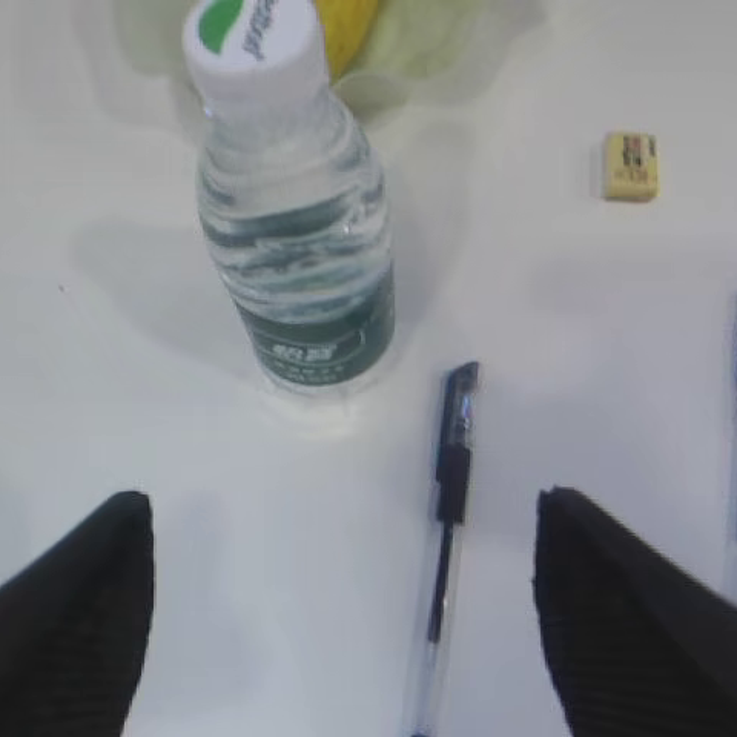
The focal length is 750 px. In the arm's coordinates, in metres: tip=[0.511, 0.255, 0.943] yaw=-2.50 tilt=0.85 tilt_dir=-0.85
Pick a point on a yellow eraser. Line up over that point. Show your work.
Yellow eraser: pixel (630, 152)
Where the gripper would land: (376, 654)
Gap right in the picture ≈ 0.121 m
Gap up in the picture ≈ 0.214 m
Picture right, in the arm's axes = (cos(yaw), sin(yaw)) = (cos(-2.50), sin(-2.50)) = (-0.801, -0.598)
Picture up, in the arm's axes = (-sin(yaw), cos(yaw)) = (0.598, -0.801)
Move = gap right * picture right + gap up * picture up = 0.121 * (-0.801, -0.598) + 0.214 * (0.598, -0.801) = (0.031, -0.244) m
Target = tip + move = (0.511, 0.255) + (0.031, -0.244) = (0.542, 0.011) m
Distance to move = sqrt(0.031^2 + (-0.244)^2) = 0.246 m
Lined up before moving (within 0.02 m)? 0.246 >= 0.02, so no
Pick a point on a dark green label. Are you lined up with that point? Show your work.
Dark green label: pixel (313, 353)
Where the gripper would land: (376, 654)
Gap right in the picture ≈ -0.018 m
Gap up in the picture ≈ 0.092 m
Picture right, in the arm's axes = (cos(yaw), sin(yaw)) = (cos(-2.50), sin(-2.50)) = (-0.801, -0.598)
Picture up, in the arm's axes = (-sin(yaw), cos(yaw)) = (0.598, -0.801)
Move = gap right * picture right + gap up * picture up = -0.018 * (-0.801, -0.598) + 0.092 * (0.598, -0.801) = (0.069, -0.063) m
Target = tip + move = (0.511, 0.255) + (0.069, -0.063) = (0.580, 0.192) m
Distance to move = sqrt(0.069^2 + (-0.063)^2) = 0.093 m
Lined up (within 0.02 m)? 0.093 >= 0.02, so no
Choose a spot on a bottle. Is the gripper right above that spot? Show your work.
Bottle: pixel (292, 195)
Where the gripper would land: (376, 654)
Gap right in the picture ≈ -0.017 m
Gap up in the picture ≈ 0.101 m
Picture right, in the arm's axes = (cos(yaw), sin(yaw)) = (cos(-2.50), sin(-2.50)) = (-0.801, -0.598)
Picture up, in the arm's axes = (-sin(yaw), cos(yaw)) = (0.598, -0.801)
Move = gap right * picture right + gap up * picture up = -0.017 * (-0.801, -0.598) + 0.101 * (0.598, -0.801) = (0.074, -0.071) m
Target = tip + move = (0.511, 0.255) + (0.074, -0.071) = (0.585, 0.184) m
Distance to move = sqrt(0.074^2 + (-0.071)^2) = 0.103 m
Lined up (within 0.02 m)? 0.103 >= 0.02, so no
